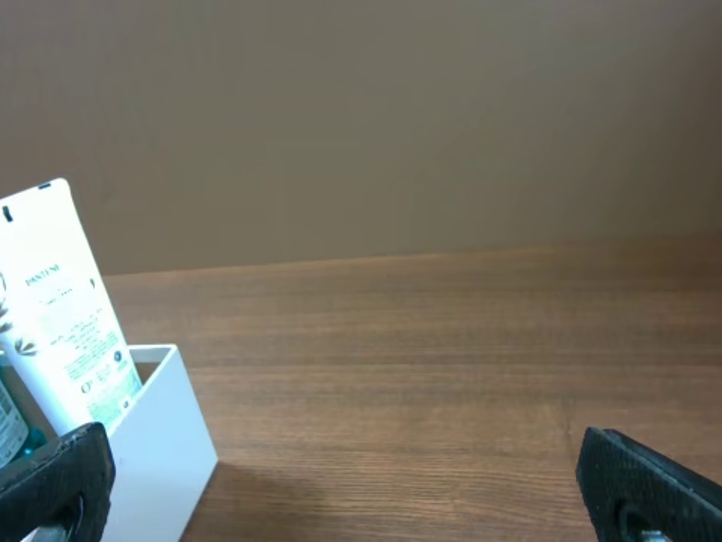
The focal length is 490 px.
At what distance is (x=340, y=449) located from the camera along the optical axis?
1.135ft

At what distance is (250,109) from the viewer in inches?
22.21

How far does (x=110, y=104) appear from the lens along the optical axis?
0.584 m

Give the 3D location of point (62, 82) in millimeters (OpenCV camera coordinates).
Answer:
(-358, -227, 577)

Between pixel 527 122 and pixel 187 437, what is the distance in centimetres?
45.4

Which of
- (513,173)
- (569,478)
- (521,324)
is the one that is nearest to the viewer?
(569,478)

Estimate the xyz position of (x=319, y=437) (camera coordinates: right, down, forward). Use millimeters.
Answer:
(-30, 122, 359)

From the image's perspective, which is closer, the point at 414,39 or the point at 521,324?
the point at 521,324

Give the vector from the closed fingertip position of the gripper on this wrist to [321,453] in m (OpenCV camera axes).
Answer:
(-0.027, 0.095, 0.251)

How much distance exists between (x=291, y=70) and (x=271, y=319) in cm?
27.6

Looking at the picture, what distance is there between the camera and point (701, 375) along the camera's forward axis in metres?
0.361

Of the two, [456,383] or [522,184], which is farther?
[522,184]

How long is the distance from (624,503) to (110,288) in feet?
2.301

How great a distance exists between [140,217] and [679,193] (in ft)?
2.174

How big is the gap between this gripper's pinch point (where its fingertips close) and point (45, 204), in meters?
0.238

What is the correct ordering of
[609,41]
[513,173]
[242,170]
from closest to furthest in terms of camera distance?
[609,41] → [513,173] → [242,170]

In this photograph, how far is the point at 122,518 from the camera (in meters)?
0.243

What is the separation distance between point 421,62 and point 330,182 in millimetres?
172

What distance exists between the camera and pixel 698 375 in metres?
0.361

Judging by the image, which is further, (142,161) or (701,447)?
(142,161)

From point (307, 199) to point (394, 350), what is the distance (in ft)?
0.818

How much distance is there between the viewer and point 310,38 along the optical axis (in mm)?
519

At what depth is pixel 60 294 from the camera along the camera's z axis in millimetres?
256

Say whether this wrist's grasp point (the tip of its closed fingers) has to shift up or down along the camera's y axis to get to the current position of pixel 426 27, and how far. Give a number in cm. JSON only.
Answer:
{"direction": "up", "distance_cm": 28.5}

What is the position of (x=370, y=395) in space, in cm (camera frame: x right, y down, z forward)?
(0.8, 10.0, 39.5)

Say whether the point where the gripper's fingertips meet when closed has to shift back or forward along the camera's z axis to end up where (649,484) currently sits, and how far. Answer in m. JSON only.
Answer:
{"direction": "back", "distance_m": 0.020}

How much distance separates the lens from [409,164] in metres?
0.571
